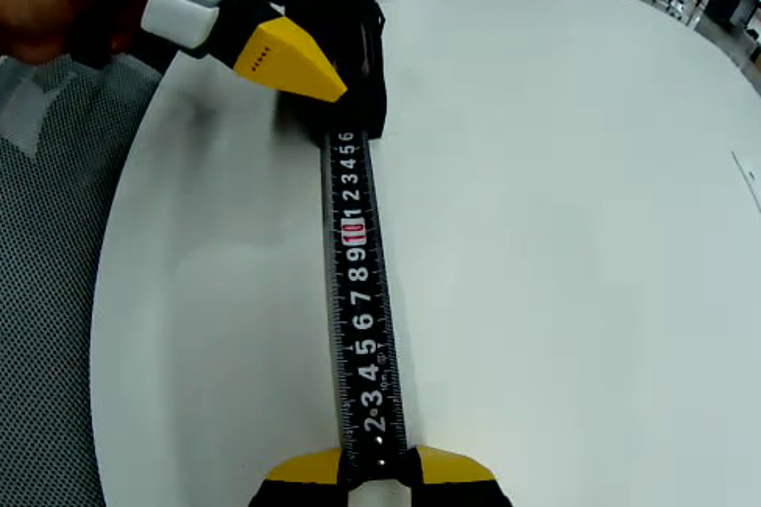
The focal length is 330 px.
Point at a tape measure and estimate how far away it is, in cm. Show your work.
Location: (365, 361)
Opposite edges: (329, 309), (388, 304)
Span in the image = √((388 − 329)² + (309 − 304)²) = 59 px
Physical span ≈ 2.3 cm
Depth = focal length × physical span ÷ span in the image = 330 × 2.3 ÷ 59 = 12.9 cm
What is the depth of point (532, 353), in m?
0.134
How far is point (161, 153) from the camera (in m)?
0.181
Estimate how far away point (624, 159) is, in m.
0.163
